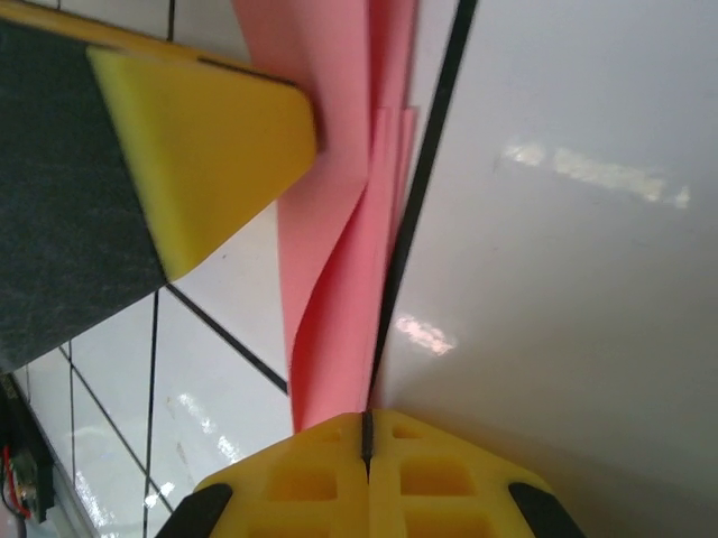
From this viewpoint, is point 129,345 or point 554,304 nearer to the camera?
point 554,304

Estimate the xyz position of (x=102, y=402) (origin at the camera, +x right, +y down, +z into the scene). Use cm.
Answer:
(-13.3, 6.7, 22.8)

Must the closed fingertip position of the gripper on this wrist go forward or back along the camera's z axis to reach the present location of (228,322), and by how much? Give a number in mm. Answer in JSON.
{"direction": "forward", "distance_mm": 42}

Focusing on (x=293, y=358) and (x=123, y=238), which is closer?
(x=123, y=238)

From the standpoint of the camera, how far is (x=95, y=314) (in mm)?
74

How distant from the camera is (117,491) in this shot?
23.3 centimetres

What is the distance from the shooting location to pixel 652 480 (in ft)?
0.210

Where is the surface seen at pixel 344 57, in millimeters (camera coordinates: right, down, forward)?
(-3, -42, 86)

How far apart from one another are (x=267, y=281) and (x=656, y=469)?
9.1 centimetres

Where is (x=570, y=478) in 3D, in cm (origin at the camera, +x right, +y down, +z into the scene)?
(3.5, 3.4, 7.2)

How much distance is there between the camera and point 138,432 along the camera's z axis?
0.199 m

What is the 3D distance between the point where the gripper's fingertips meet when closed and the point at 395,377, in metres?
0.014

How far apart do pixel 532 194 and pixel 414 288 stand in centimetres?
2.9

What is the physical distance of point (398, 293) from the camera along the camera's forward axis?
9.0 cm

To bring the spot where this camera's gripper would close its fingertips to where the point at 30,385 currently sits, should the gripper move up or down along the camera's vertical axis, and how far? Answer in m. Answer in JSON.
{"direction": "down", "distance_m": 0.051}

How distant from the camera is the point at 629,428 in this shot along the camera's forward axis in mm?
65

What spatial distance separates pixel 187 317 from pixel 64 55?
0.106 meters

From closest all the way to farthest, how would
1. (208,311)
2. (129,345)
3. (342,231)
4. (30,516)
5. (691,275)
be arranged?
(691,275) → (342,231) → (208,311) → (129,345) → (30,516)

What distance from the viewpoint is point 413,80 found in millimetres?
81

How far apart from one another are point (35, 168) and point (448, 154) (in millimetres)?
64

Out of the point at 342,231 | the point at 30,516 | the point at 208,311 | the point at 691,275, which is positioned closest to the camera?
the point at 691,275

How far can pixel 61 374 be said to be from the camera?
0.276 meters

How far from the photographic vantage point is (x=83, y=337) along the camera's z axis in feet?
0.767

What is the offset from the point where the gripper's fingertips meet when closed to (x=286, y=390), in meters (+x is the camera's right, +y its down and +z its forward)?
(-0.022, -0.003, 0.027)

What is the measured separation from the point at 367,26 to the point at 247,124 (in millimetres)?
28

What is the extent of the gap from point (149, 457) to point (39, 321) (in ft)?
0.487
